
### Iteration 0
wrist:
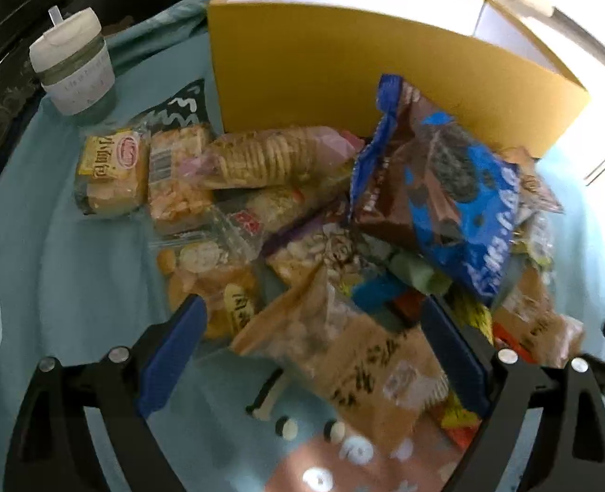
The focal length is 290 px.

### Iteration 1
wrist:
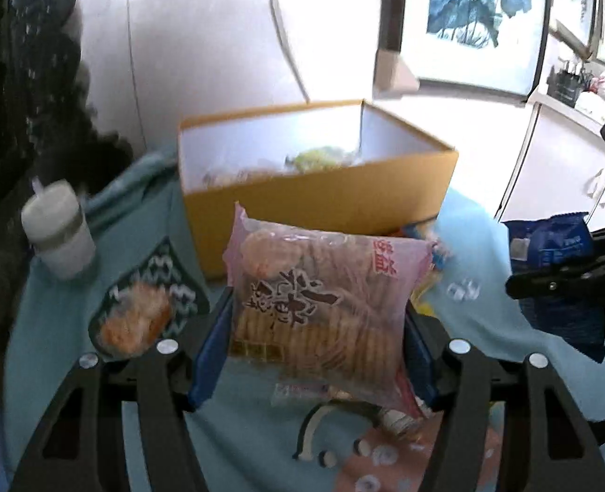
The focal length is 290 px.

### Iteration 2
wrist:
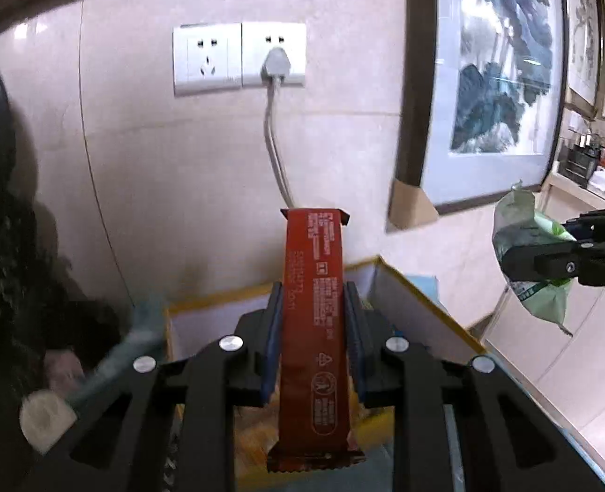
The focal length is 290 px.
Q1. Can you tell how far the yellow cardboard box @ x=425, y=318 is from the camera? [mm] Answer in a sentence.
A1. It's roughly 356 millimetres from the lens.

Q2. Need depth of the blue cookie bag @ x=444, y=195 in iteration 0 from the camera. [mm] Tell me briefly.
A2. About 112 millimetres from the camera.

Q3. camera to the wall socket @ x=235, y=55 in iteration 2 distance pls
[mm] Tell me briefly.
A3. About 283 millimetres from the camera.

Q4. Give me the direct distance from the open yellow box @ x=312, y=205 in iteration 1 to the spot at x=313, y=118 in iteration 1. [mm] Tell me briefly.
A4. Best guess: 243 millimetres.

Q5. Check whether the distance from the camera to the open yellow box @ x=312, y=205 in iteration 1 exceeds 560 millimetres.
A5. Nope.

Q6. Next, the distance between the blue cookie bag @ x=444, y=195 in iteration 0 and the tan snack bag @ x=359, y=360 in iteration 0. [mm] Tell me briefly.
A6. Approximately 79 millimetres.

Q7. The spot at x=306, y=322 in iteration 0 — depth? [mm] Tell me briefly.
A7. 124 millimetres.

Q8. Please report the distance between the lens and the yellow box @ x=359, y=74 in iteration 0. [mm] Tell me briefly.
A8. About 151 millimetres.

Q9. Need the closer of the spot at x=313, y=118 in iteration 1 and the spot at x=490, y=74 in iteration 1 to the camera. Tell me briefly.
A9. The spot at x=313, y=118 in iteration 1, I think.

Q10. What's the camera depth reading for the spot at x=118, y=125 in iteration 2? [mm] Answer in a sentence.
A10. The depth is 279 millimetres.

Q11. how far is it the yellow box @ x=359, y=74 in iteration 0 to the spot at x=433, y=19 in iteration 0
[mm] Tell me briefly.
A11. Somewhere around 267 millimetres.

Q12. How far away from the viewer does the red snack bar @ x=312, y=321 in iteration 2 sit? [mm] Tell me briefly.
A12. 110 millimetres.

